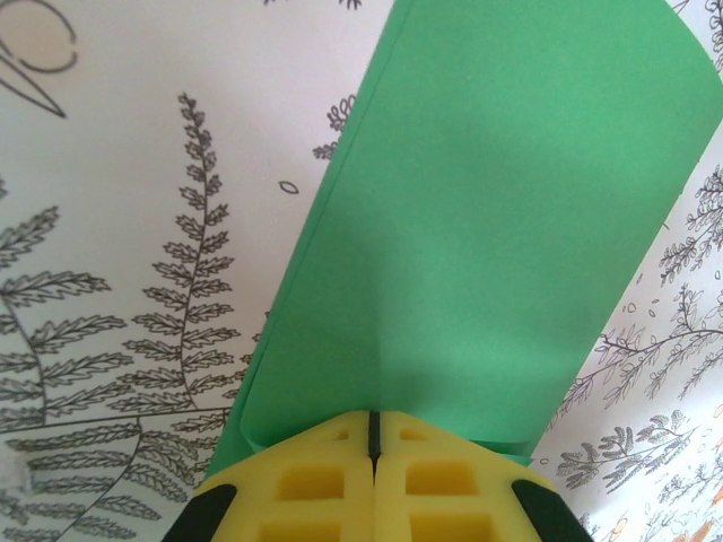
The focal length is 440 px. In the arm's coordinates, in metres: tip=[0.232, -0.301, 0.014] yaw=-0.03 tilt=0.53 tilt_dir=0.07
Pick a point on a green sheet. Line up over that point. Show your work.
Green sheet: pixel (525, 138)
Spot straight below the gripper: (370, 428)
Error right in the picture ≈ 0.035 m
Error up in the picture ≈ 0.058 m
Picture right, in the arm's axes = (cos(yaw), sin(yaw)) = (cos(-0.03), sin(-0.03)) = (1.000, -0.030)
Picture up, in the arm's axes = (-sin(yaw), cos(yaw)) = (0.030, 1.000)
Move = error right · picture right + error up · picture up = 0.035 · (1.000, -0.030) + 0.058 · (0.030, 1.000) = (0.037, 0.057) m
New position = tip + move = (0.232, -0.301) + (0.037, 0.057) = (0.269, -0.244) m
Distance to move = √(0.037² + 0.057²) = 0.068 m
Already lined up (within 0.02 m)? 0.068 ≥ 0.02, so no
